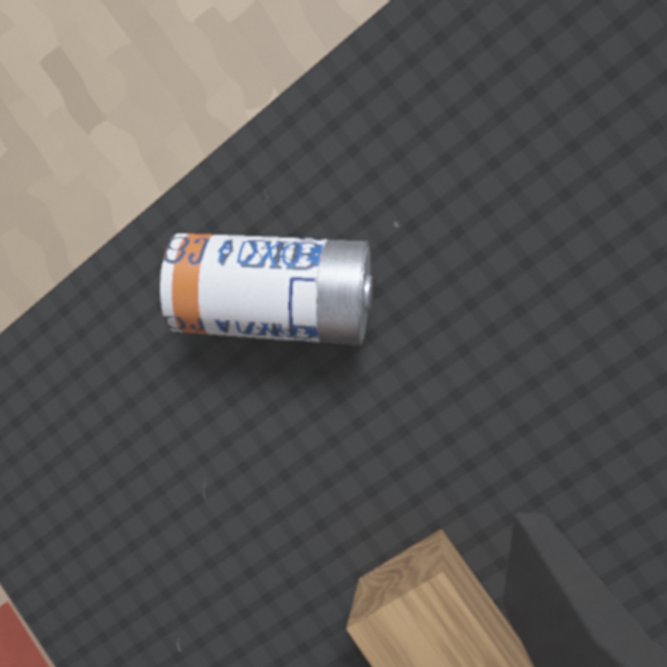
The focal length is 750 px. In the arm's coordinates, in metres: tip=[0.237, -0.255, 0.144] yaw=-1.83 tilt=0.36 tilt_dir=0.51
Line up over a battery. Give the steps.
Battery: at (267, 288)
Going straight down, the gripper lands at: (297, 429)
Gap right in the image ~ -0.003 m
Gap up in the image ~ 0.039 m
Image right, in the arm's axes = (cos(yaw), sin(yaw)) = (cos(-1.83), sin(-1.83)) = (-0.256, -0.967)
Image up, in the arm's axes = (-sin(yaw), cos(yaw)) = (0.967, -0.256)
Move = gap right * image right + gap up * image up = -0.003 * (-0.256, -0.967) + 0.039 * (0.967, -0.256) = (0.038, -0.007) m
New position = tip + move = (0.237, -0.255) + (0.038, -0.007) = (0.275, -0.262) m
Length of the move = sqrt(0.038**2 + (-0.007)**2) = 0.039 m
Already lined up (within 0.02 m)? 0.039 >= 0.02, so no
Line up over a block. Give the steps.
Block: at (433, 618)
Going straight down, the gripper lands at: (297, 429)
Gap right in the image ~ 0.038 m
Gap up in the image ~ -0.037 m
Image right, in the arm's axes = (cos(yaw), sin(yaw)) = (cos(-1.83), sin(-1.83)) = (-0.256, -0.967)
Image up, in the arm's axes = (-sin(yaw), cos(yaw)) = (0.967, -0.256)
Move = gap right * image right + gap up * image up = 0.038 * (-0.256, -0.967) + (-0.037) * (0.967, -0.256) = (-0.046, -0.027) m
New position = tip + move = (0.237, -0.255) + (-0.046, -0.027) = (0.191, -0.282) m
Length of the move = sqrt((-0.046)**2 + (-0.027)**2) = 0.053 m
Already lined up (within 0.02 m)? 0.053 >= 0.02, so no
